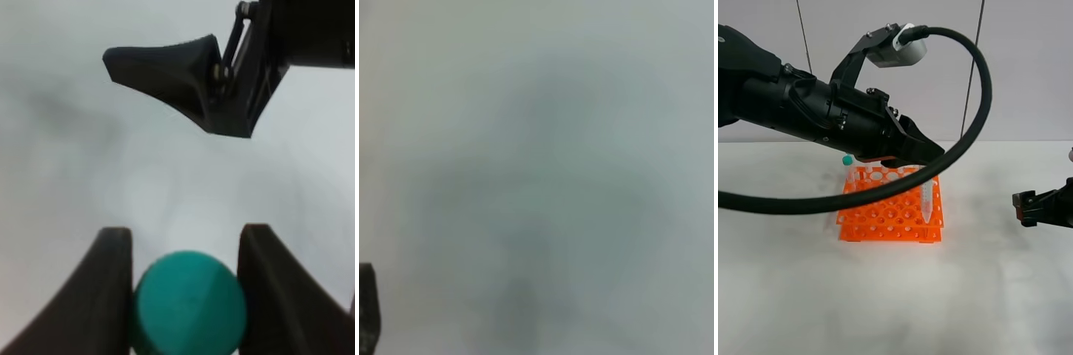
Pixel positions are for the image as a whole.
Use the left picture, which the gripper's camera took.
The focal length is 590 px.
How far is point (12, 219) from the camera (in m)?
0.369
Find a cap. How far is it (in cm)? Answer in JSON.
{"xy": [189, 302], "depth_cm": 9.7}
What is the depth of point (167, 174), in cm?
42.3
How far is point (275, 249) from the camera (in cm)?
10.8
